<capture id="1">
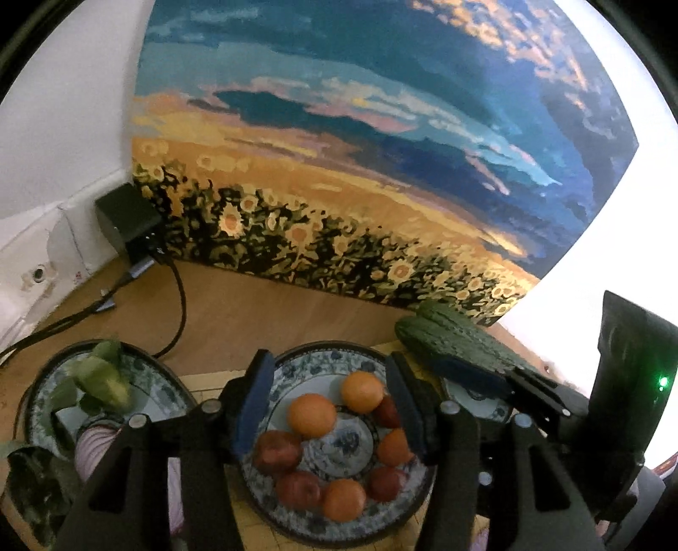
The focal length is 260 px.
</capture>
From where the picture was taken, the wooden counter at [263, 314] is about 25 centimeters away.
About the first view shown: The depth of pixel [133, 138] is 14 centimeters.
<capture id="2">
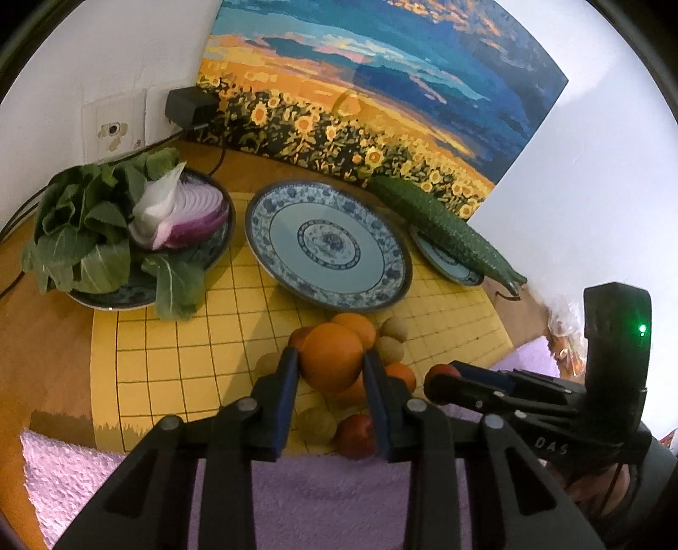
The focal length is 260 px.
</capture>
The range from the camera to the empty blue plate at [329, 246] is 26 centimeters.
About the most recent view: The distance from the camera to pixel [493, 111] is 26 centimeters.
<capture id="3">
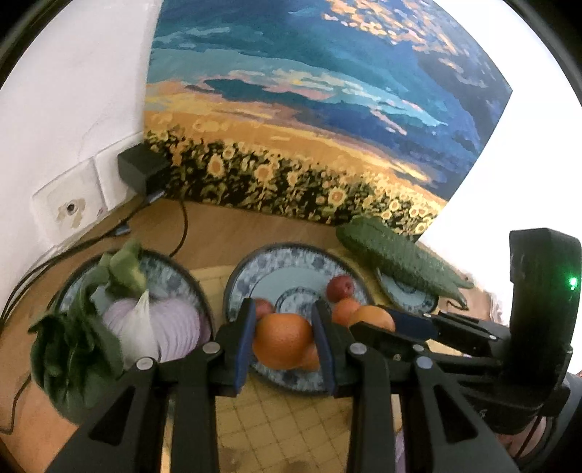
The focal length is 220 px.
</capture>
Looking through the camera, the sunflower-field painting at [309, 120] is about 23 centimeters away.
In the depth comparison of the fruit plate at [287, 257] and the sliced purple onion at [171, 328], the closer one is the sliced purple onion.
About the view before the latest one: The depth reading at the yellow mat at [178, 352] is 15 centimeters.
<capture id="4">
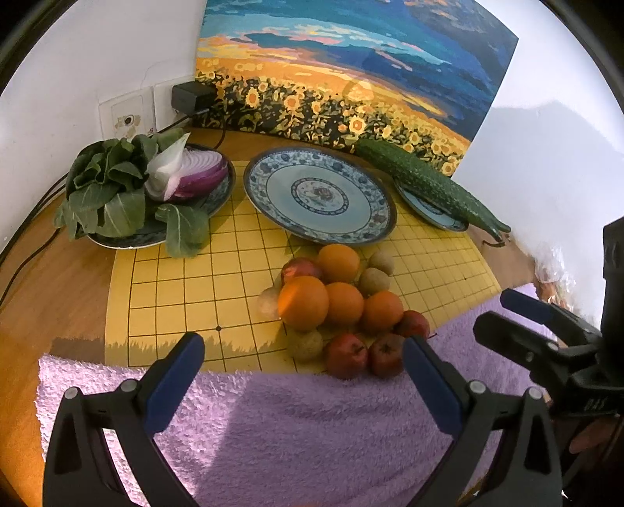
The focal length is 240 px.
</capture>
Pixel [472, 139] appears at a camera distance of 31 centimeters.
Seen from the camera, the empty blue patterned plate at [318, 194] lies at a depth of 27 centimeters.
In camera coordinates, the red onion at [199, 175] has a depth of 17 centimeters.
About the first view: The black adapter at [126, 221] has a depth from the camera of 15 centimeters.
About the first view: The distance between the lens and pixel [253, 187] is 19 centimeters.
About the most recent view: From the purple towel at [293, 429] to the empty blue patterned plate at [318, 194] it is 23 centimeters.
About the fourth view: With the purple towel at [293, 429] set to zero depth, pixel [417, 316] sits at 5 centimeters.
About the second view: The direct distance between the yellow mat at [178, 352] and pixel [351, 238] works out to 21 centimeters.
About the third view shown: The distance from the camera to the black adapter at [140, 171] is 20 centimeters.
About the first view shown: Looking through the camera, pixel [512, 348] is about 36 centimeters away.
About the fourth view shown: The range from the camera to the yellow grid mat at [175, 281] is 17 centimeters.
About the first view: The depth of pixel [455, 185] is 19 centimeters.
